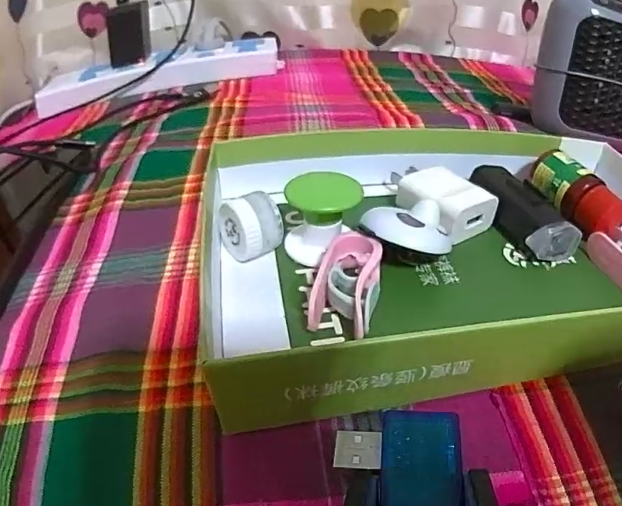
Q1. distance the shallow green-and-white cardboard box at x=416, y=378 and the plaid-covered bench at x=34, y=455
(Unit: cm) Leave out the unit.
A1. 14

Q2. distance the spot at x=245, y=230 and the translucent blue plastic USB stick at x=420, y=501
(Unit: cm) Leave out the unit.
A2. 13

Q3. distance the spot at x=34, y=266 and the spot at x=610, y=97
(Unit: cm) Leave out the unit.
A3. 40

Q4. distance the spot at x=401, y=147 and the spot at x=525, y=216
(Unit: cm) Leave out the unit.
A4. 8

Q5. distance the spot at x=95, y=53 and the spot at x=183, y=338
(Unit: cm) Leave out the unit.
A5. 49

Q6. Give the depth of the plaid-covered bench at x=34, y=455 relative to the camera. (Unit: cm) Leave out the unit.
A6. 14

